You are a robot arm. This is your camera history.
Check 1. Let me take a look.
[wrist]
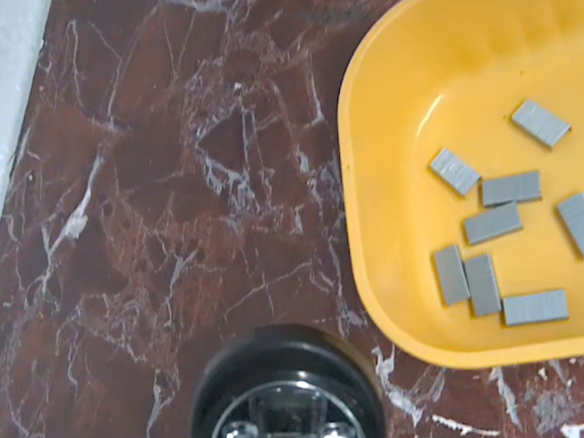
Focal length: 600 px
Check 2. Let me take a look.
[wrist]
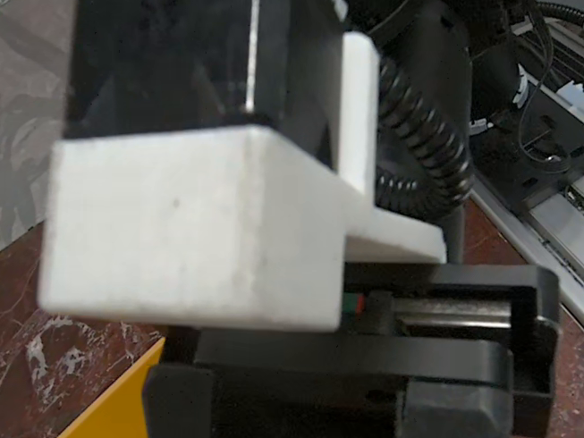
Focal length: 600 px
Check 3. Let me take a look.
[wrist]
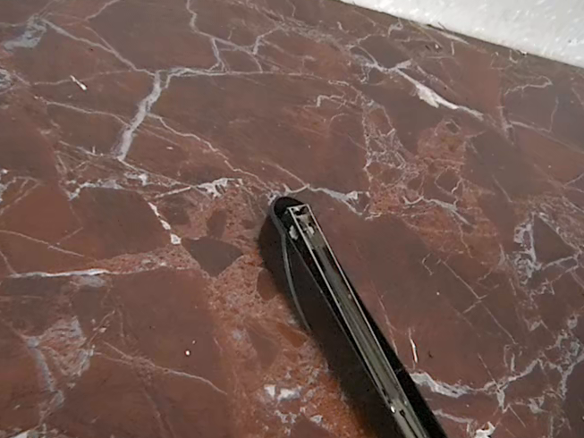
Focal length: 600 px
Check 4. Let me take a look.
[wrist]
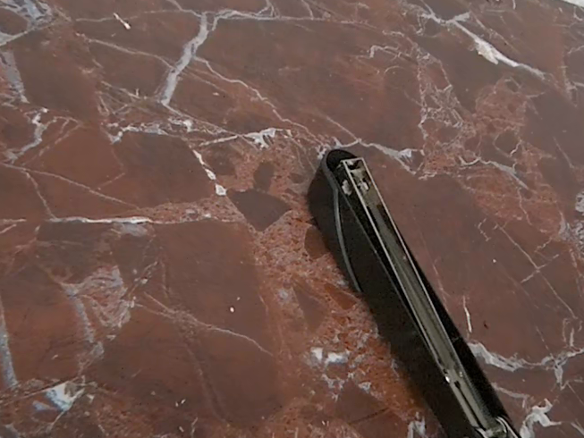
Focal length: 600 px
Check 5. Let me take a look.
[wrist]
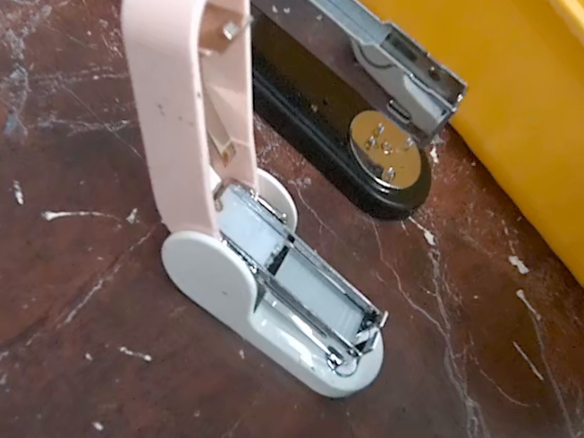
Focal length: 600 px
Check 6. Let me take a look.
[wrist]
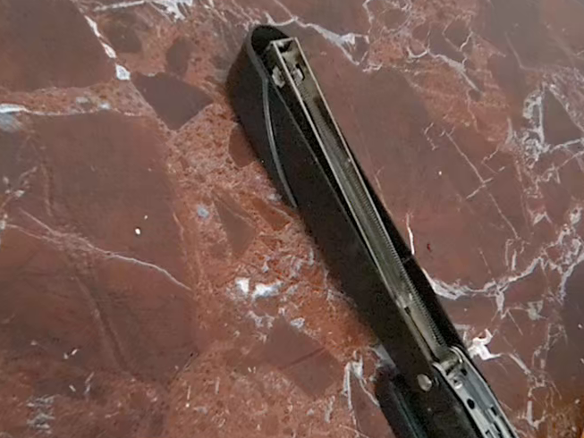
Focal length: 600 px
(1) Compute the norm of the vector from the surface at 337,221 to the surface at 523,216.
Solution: 15.0 cm
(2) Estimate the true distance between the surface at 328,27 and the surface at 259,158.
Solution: 9.4 cm
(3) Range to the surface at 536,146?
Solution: 36.8 cm
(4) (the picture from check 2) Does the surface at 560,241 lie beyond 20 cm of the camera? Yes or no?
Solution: Yes
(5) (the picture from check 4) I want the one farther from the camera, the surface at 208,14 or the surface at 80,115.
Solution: The surface at 208,14
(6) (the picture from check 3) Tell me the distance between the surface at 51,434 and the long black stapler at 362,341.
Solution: 14.3 cm
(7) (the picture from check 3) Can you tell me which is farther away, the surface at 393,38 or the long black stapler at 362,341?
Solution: The surface at 393,38
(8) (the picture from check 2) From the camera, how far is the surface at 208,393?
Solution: 13.4 cm
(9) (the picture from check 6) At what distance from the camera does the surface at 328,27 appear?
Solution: 31.2 cm
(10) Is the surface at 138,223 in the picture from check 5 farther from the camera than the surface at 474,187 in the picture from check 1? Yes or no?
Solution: No
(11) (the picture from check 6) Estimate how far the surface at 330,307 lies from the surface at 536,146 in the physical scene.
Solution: 19.7 cm
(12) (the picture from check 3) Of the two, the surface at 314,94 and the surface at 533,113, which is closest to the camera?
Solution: The surface at 314,94
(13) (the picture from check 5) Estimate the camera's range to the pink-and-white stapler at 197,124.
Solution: 11.9 cm
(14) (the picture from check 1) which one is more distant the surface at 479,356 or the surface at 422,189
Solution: The surface at 422,189
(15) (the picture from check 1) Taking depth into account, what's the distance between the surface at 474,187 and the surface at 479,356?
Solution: 10.8 cm
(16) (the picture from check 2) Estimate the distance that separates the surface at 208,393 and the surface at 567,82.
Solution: 40.5 cm
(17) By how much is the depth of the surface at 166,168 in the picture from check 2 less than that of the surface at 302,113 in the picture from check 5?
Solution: 13.1 cm
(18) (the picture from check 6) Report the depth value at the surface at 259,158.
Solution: 25.2 cm
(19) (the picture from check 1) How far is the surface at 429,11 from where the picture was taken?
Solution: 29.3 cm
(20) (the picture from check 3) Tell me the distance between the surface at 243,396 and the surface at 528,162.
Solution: 34.1 cm
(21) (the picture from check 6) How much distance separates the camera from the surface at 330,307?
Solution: 24.0 cm
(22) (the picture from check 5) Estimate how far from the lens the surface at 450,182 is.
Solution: 22.8 cm
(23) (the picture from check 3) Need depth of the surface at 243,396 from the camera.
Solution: 27.4 cm
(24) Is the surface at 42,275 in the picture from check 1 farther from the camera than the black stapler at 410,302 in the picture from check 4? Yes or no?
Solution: Yes
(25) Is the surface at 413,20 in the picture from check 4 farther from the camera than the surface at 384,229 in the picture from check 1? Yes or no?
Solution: Yes
